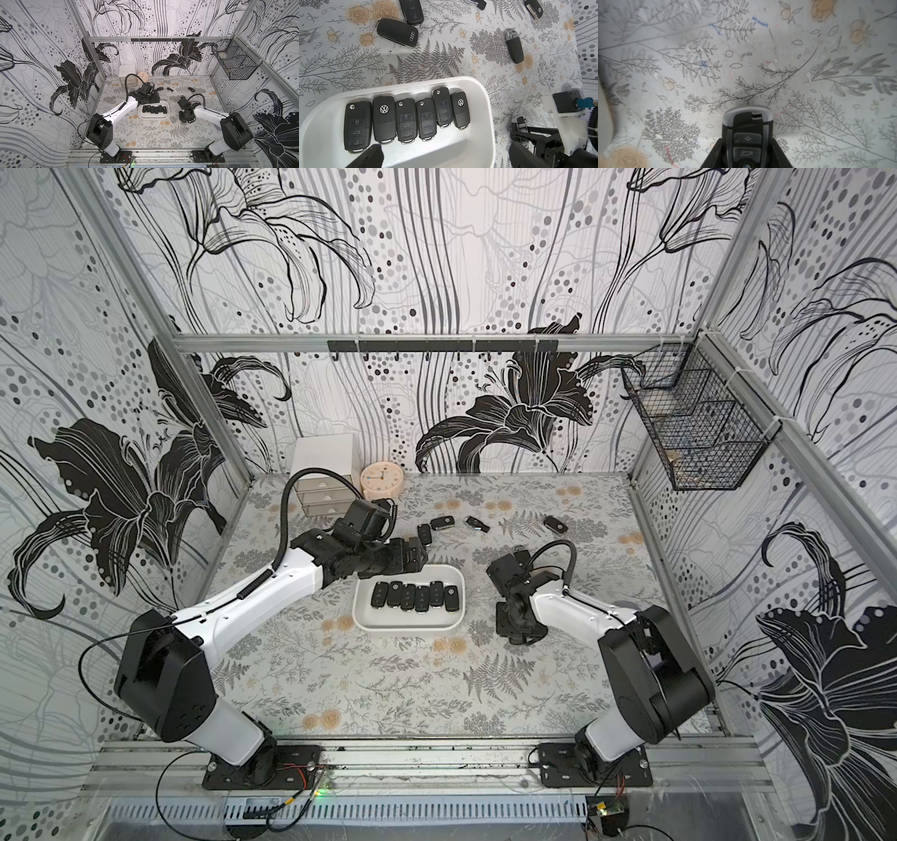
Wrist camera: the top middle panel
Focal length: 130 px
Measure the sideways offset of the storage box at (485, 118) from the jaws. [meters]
Right: 0.074 m.
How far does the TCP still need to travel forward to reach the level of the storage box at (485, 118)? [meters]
0.114 m.
